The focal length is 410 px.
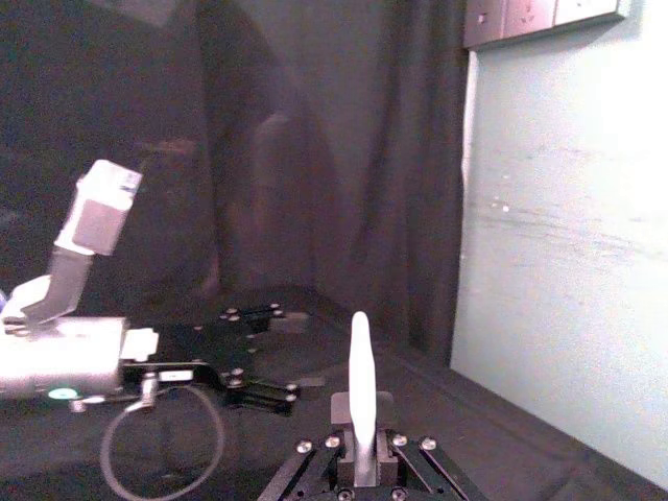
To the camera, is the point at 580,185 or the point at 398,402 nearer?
the point at 398,402

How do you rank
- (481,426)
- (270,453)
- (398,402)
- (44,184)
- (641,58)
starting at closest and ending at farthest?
(270,453) → (481,426) → (398,402) → (641,58) → (44,184)

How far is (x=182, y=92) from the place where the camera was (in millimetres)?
691

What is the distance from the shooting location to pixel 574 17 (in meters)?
0.619

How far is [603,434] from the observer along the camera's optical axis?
2.272 feet

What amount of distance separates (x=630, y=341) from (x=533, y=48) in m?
0.517

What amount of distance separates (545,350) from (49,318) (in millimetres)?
775

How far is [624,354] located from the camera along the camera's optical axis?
651 millimetres

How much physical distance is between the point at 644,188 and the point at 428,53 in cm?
44.5

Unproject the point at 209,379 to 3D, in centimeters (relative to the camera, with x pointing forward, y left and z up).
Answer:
(32.4, 9.8, -10.1)

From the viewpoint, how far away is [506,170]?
0.787m

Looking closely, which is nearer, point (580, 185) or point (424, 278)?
point (580, 185)

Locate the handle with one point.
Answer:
[362, 377]

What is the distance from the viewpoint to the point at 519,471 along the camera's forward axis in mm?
371

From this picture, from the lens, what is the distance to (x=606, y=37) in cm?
62.1

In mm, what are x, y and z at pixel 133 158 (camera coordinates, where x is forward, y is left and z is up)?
(687, 337, 157)

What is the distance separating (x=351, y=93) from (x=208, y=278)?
45.6 cm

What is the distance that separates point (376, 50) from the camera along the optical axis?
0.789 metres
